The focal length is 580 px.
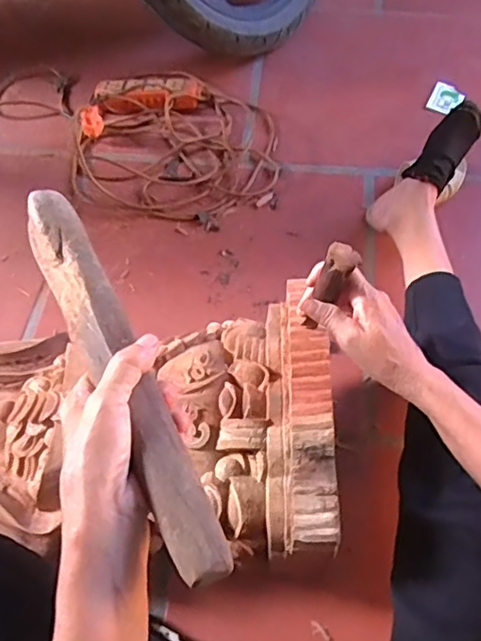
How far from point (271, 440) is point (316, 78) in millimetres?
919

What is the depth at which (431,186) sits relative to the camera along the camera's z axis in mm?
892

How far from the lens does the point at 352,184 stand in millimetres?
1041

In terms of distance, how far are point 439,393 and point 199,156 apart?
0.732m

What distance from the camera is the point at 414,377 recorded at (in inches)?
19.66

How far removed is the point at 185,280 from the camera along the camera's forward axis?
93.3cm

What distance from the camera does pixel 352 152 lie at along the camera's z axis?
1111mm

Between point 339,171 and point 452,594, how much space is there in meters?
0.768

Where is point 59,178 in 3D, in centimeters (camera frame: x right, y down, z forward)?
(-32.2, -25.3, 104.8)

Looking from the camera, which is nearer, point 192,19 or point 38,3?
point 192,19

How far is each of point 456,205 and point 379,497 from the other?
1.843ft

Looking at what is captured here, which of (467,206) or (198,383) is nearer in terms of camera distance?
(198,383)

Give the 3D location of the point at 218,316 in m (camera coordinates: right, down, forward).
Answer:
(-0.035, -0.005, 0.906)

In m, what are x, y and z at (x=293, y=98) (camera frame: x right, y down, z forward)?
(0.107, -0.444, 1.171)

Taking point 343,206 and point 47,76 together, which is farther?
point 47,76

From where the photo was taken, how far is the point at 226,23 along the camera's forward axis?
110.6cm

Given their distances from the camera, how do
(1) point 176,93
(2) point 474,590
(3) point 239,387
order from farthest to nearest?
(1) point 176,93 → (3) point 239,387 → (2) point 474,590

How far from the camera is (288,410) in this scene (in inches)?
22.78

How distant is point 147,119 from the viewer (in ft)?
3.662

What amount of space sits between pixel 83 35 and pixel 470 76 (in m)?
0.926

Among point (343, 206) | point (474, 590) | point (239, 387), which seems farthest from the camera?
point (343, 206)

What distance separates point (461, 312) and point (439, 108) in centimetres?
59.4

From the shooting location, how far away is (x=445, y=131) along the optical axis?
0.877m
